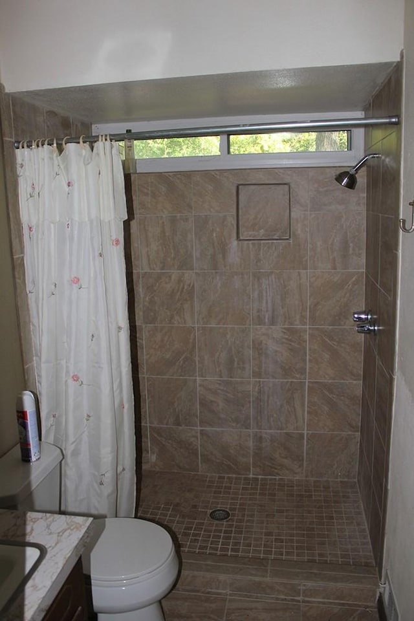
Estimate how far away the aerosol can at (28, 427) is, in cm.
201.8
